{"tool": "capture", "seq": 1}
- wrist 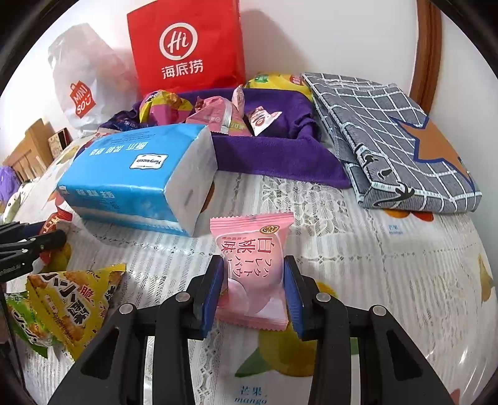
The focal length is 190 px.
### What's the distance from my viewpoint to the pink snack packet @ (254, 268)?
Close to 104 millimeters.

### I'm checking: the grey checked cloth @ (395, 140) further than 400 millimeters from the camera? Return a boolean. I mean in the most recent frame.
false

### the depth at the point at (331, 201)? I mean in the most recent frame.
Estimated at 164 millimeters.

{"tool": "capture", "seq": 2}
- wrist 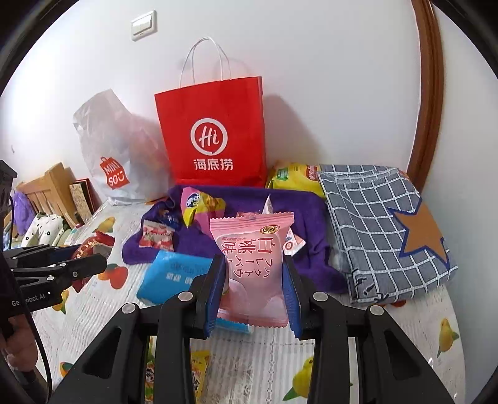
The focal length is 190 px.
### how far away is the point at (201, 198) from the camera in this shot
It's about 352 millimeters away.

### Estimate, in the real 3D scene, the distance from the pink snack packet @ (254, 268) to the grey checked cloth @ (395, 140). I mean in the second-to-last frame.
They're about 266 millimeters apart.

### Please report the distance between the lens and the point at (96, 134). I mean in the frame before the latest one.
220 millimeters, roughly.

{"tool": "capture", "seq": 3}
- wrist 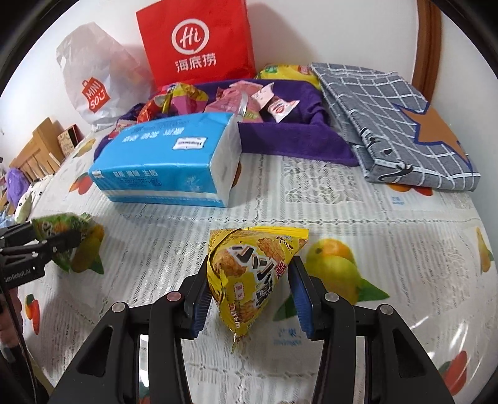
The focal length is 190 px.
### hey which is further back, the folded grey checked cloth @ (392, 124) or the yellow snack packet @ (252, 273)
The more distant is the folded grey checked cloth.

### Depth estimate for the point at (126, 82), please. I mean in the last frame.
That's 298 millimeters.

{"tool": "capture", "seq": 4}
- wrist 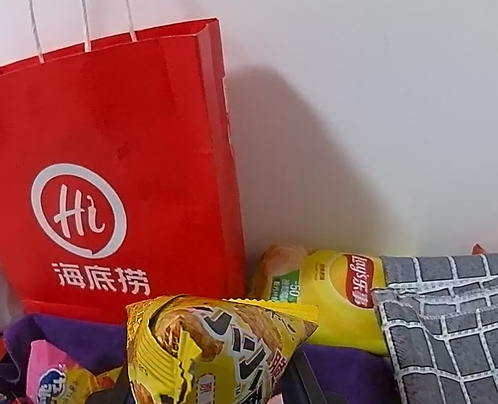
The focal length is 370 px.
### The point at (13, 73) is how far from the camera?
202 millimeters from the camera.

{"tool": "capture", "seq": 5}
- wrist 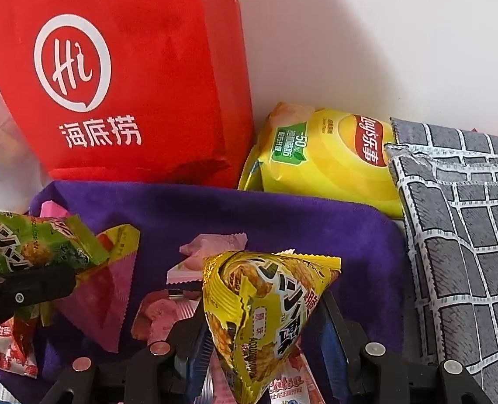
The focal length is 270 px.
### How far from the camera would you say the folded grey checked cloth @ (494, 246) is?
I'd say 152 millimeters.

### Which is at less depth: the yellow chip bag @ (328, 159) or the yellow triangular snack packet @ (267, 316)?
That would be the yellow triangular snack packet.

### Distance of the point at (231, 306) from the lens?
Roughly 73 millimeters from the viewpoint.

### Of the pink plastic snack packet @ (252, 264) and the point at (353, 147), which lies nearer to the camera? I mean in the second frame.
Going with the pink plastic snack packet @ (252, 264).

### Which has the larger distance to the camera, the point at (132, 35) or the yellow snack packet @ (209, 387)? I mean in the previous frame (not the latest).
The point at (132, 35) is more distant.

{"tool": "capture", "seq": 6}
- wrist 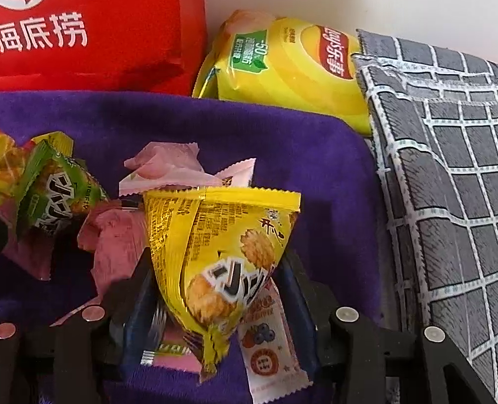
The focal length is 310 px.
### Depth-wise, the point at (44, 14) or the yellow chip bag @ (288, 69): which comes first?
the point at (44, 14)

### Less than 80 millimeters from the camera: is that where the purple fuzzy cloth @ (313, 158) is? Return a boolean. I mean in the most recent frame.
false

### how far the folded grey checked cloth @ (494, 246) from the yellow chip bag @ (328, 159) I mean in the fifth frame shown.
It comes to 166 millimeters.

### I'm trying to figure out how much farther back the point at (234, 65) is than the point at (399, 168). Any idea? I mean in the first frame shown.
Just about 131 millimeters.

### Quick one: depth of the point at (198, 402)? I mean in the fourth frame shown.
It's about 69 millimeters away.

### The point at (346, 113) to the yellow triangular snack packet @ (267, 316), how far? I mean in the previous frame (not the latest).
approx 229 millimeters

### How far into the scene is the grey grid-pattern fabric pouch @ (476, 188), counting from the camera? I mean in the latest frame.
It's roughly 192 millimeters from the lens.

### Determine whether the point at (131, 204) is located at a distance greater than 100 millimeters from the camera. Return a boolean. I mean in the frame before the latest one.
true

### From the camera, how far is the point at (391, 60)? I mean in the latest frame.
That's 213 millimeters.

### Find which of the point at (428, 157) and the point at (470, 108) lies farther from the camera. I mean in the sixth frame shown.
The point at (470, 108) is farther.

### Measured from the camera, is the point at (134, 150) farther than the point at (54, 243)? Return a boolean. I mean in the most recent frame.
true

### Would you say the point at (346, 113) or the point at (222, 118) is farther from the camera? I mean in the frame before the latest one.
The point at (346, 113) sits farther back.

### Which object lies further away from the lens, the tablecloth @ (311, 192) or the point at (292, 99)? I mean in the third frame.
The point at (292, 99) is deeper.

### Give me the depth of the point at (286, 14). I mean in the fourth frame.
I'd say 296 millimeters.

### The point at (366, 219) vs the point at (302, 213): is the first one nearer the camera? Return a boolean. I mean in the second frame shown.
true

